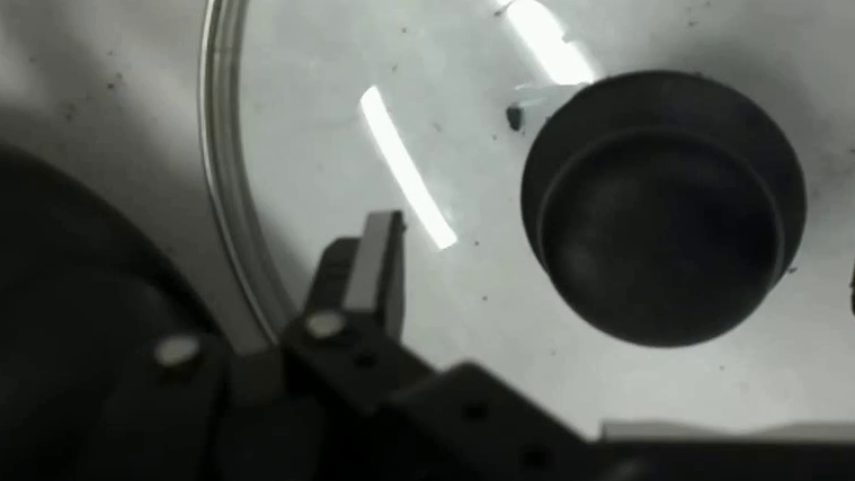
The span of the round black knob from edge to edge is 5.5 centimetres.
From the lens, the round black knob is about 15.4 centimetres away.
